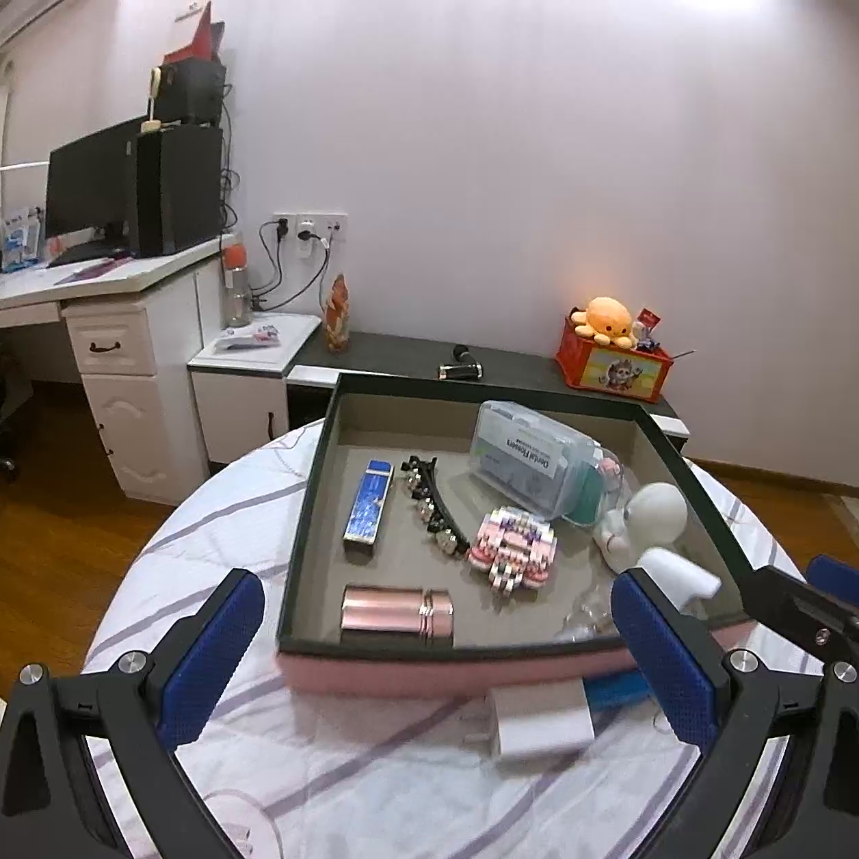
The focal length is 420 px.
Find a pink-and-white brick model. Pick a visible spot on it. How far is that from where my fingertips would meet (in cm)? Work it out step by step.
Where the fingertips would meet: at (433, 560), depth ≈ 13.1 cm
Pink-and-white brick model: at (516, 548), depth ≈ 25.1 cm
Ahead = object depth - fingertip depth = 25.1 - 13.1 = 12.0 cm
Right of the fingertips ≈ 5.1 cm
Down from the fingertips ≈ 2.5 cm
Straight-line distance = √(ahead² + right² + down²) = √(12.0² + 5.1² + 2.5²) = 13.3 cm
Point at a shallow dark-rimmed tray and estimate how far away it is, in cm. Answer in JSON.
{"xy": [308, 520], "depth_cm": 22.6}
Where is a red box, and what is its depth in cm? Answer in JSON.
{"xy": [613, 363], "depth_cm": 116.3}
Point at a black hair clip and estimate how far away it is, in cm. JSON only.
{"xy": [434, 510], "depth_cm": 28.8}
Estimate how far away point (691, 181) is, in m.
0.981
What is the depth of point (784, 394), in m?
1.409
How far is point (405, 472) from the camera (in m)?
0.330
